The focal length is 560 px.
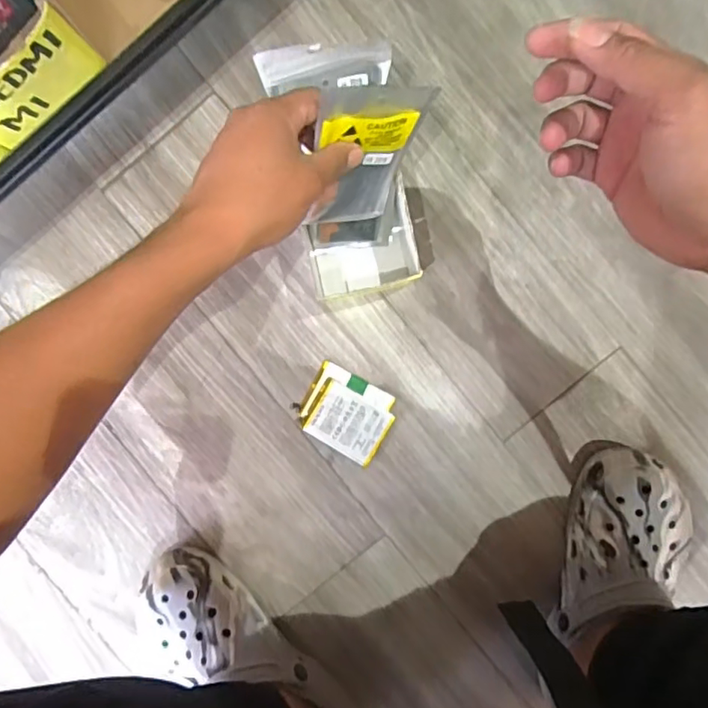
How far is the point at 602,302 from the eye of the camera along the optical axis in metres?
0.560

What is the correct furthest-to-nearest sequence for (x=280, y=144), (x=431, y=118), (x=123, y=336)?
(x=431, y=118), (x=280, y=144), (x=123, y=336)

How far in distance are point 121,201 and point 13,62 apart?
241 millimetres

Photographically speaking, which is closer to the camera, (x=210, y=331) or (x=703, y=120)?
(x=703, y=120)

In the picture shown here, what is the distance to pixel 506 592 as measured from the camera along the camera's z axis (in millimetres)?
568

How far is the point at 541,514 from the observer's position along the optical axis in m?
0.571

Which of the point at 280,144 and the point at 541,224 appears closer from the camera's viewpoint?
the point at 280,144

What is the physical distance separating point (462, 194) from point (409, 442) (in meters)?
0.254

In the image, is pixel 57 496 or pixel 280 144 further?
pixel 57 496

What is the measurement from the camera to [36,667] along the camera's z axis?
0.621 m

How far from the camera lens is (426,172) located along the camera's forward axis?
21.87 inches

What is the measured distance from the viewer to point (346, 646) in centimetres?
57.6

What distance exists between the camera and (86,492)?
22.96 inches

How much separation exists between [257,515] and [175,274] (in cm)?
34.8

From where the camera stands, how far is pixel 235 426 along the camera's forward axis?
57.9 centimetres

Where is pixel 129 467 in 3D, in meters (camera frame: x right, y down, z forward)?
(-0.234, 0.118, 0.583)

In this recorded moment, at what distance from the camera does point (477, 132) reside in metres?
0.551

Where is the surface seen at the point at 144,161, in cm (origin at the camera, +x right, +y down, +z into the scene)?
(-21.0, -19.3, 56.1)

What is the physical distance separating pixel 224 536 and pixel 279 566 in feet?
0.216

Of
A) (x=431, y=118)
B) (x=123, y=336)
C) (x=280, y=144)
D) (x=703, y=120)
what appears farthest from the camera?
(x=431, y=118)

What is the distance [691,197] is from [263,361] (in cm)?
40.7

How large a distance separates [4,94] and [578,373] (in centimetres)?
52.6

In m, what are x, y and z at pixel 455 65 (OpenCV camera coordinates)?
(0.099, -0.281, 0.546)
